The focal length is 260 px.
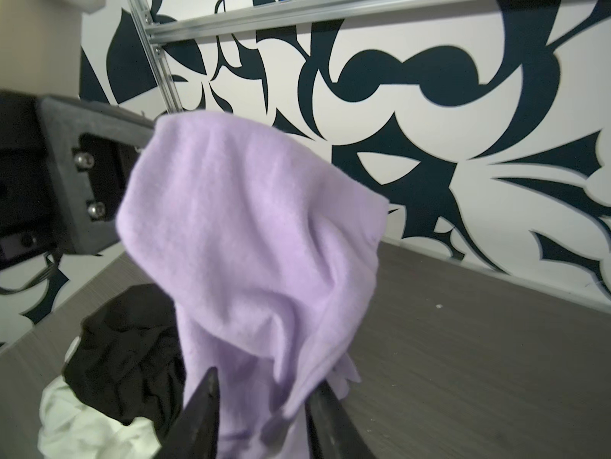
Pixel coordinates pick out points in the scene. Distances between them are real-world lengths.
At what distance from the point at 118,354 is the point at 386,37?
24.23 inches

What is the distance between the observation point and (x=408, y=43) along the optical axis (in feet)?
1.38

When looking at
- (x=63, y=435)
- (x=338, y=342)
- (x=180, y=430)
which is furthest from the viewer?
(x=63, y=435)

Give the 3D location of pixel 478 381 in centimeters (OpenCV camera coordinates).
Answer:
(24.3, 20.4, 41.0)

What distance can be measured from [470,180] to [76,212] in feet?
1.82

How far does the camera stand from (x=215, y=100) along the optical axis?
0.65 meters

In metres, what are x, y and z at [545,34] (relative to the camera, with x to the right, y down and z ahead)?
(0.283, -0.220, 0.362)

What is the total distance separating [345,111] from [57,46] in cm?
47.5

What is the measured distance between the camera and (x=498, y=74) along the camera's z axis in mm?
401

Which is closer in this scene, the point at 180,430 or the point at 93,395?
the point at 180,430

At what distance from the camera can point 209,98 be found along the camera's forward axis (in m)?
0.65

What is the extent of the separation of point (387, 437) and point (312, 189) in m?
0.40

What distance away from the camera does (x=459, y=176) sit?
1.640 feet

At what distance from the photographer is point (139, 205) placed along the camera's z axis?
7.8cm

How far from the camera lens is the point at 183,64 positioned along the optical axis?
0.62m

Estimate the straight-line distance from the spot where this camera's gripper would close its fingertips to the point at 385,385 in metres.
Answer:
0.38

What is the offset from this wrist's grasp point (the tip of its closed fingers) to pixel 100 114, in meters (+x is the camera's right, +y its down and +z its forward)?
(-0.070, -0.096, 0.003)

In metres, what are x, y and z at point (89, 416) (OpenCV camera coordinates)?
(-0.312, 0.254, 0.324)

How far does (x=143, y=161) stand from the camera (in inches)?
3.23

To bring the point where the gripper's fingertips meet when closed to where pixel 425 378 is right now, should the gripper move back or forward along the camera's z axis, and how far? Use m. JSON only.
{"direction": "forward", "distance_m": 0.320}

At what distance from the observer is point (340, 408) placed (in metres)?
0.07

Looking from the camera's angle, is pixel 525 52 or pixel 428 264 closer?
pixel 525 52

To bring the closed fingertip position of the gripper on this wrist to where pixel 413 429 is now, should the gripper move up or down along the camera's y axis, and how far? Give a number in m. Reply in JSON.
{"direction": "down", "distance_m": 0.200}

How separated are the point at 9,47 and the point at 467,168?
22.04 inches

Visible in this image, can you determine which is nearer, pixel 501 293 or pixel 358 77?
pixel 358 77

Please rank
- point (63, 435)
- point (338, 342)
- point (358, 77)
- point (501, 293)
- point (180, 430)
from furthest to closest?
point (501, 293)
point (358, 77)
point (63, 435)
point (338, 342)
point (180, 430)

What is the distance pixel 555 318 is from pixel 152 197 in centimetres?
61.1
